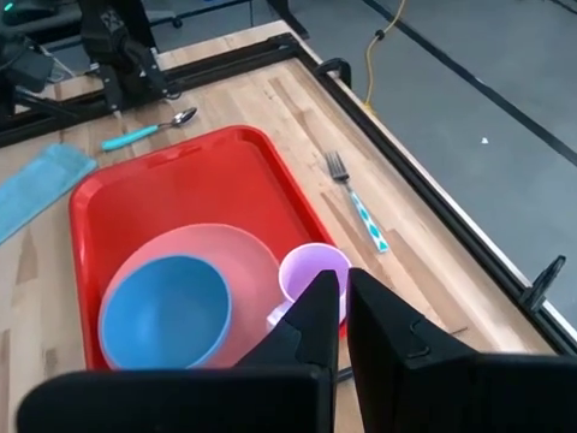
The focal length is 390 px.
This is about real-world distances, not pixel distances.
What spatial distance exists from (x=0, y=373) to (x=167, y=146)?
1.433 ft

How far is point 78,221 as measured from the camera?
62.9cm

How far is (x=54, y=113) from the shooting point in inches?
31.43

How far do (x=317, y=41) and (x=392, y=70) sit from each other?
0.599 m

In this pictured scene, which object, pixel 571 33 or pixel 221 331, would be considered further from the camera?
pixel 571 33

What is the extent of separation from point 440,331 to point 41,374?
574mm

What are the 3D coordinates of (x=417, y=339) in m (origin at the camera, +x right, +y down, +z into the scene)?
(0.021, 0.020, 0.064)

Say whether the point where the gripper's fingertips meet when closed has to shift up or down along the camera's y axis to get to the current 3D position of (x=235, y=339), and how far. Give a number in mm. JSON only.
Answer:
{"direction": "down", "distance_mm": 137}

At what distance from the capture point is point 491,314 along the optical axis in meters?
0.492

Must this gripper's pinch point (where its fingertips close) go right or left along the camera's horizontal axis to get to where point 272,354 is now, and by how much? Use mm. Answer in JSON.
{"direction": "left", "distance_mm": 17}

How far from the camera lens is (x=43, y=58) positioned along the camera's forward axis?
564 mm

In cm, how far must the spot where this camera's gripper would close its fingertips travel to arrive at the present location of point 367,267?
45.6

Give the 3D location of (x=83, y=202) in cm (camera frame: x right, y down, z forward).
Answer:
(-34.3, -2.3, 66.1)

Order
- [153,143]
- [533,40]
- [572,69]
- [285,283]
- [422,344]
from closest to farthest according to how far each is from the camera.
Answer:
[422,344] → [285,283] → [153,143] → [572,69] → [533,40]

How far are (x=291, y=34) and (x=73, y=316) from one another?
76.6cm

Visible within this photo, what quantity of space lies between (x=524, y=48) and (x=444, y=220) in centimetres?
247.9

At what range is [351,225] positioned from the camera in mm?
598

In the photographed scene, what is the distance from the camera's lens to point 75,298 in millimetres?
558

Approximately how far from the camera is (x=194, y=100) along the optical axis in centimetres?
83.3

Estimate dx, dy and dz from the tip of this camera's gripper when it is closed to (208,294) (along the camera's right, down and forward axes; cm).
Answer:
(-11.6, 8.0, 39.2)

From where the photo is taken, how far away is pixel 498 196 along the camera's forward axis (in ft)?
5.583

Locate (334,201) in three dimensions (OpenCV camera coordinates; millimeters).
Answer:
(75, -24, 630)

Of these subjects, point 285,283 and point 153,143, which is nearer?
point 285,283

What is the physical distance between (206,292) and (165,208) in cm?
20.9

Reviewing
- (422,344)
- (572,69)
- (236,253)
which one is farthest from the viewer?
(572,69)

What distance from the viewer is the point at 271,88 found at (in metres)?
0.835

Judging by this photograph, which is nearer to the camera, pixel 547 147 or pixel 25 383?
pixel 25 383
